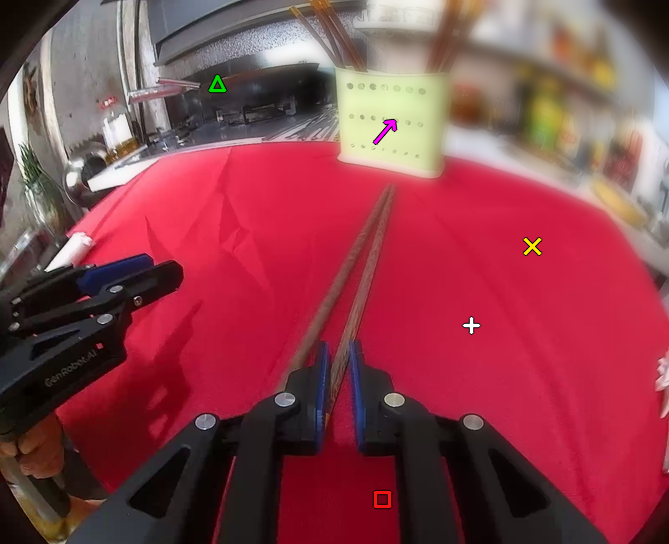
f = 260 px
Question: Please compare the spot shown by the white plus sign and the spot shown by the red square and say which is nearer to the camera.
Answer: Looks like the spot shown by the red square.

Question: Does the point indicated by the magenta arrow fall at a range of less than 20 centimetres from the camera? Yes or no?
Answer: no

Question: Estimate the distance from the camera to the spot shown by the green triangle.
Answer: 40.3 centimetres from the camera.

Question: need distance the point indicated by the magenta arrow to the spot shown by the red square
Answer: The distance is about 33.6 centimetres.

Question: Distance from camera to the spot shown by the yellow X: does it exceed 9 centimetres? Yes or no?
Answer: yes

